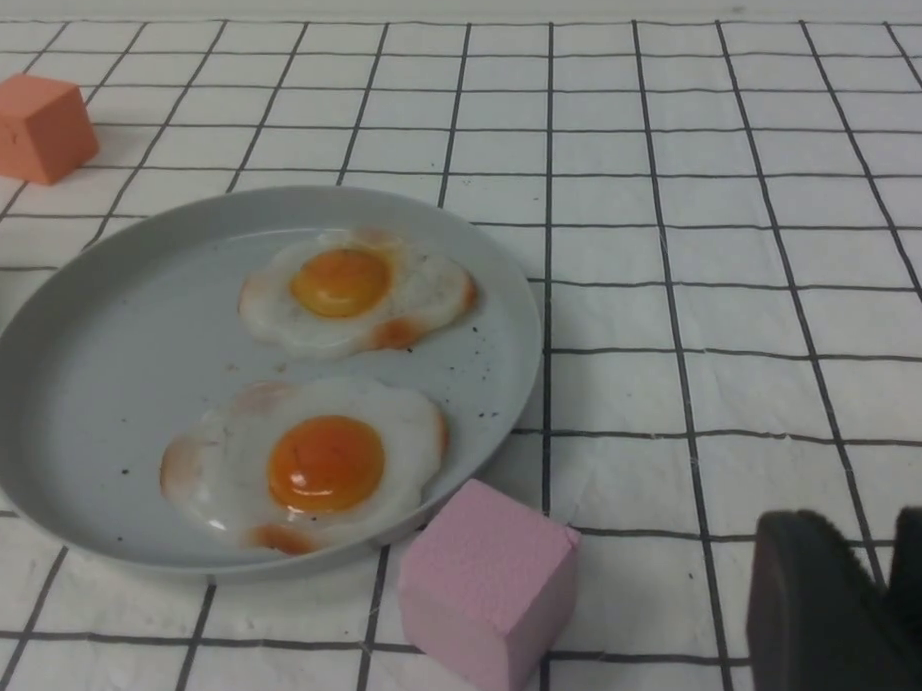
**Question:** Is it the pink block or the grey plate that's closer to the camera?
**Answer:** pink block

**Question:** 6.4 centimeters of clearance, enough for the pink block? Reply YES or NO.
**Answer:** YES.

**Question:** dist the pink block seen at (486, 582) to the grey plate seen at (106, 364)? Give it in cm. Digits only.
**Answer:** 18.1

